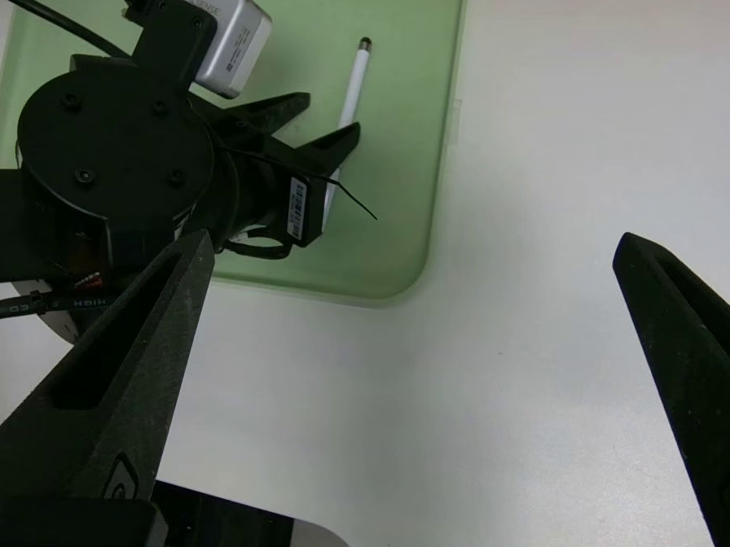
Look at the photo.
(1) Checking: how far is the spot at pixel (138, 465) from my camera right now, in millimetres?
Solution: approximately 81 millimetres
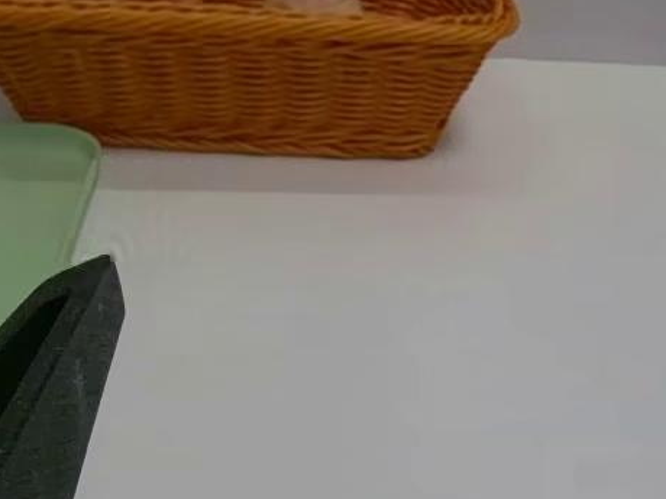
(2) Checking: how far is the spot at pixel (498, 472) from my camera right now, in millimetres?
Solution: approximately 324 millimetres
